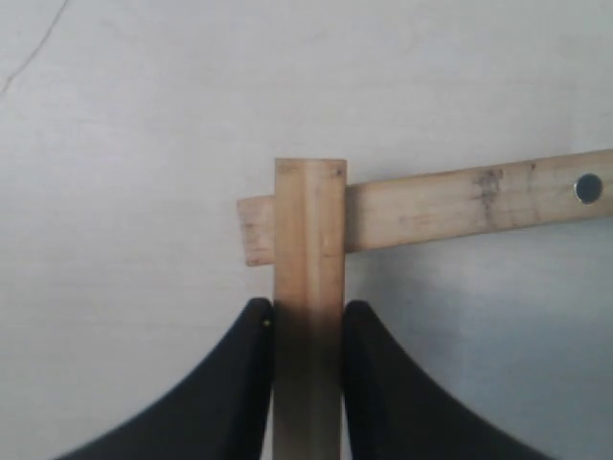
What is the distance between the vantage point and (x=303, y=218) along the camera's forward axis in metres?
0.106

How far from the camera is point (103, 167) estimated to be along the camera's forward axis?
0.513 feet

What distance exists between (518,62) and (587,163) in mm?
56

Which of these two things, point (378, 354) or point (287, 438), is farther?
point (378, 354)

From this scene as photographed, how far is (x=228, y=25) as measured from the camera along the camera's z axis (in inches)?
6.03

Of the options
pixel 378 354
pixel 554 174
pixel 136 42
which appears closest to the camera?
pixel 378 354

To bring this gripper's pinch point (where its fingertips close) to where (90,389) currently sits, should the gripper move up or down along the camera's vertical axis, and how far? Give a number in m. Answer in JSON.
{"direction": "down", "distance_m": 0.030}

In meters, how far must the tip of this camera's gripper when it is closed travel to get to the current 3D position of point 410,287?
0.052

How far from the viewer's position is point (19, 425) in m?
0.163

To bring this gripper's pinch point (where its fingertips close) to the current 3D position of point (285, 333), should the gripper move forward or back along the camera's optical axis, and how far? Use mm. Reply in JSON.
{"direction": "back", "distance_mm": 23}

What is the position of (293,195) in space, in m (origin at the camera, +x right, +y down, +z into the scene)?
(-0.003, -0.003, 0.106)

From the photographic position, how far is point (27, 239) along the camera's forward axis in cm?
15.8

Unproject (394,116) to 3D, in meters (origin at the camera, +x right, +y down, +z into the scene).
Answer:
(0.029, -0.030, 0.155)

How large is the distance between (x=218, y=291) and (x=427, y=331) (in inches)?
2.83

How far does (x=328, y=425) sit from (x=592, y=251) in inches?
5.16

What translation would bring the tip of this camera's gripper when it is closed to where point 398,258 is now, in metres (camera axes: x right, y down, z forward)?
(0.030, -0.015, 0.039)

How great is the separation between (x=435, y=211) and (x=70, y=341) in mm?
128

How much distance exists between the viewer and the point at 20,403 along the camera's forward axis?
0.533 feet

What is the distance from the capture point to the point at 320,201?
4.14 inches

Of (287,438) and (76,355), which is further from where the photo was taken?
(76,355)

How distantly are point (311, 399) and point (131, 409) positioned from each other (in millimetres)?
89

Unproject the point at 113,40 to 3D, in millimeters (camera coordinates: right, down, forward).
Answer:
(-62, -54, 154)

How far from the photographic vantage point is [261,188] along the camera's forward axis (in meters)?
0.157

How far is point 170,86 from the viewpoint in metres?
0.155

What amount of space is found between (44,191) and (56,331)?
0.047 m

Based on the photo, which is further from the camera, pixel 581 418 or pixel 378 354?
pixel 581 418

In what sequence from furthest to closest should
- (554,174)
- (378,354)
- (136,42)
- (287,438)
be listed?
(136,42), (554,174), (378,354), (287,438)
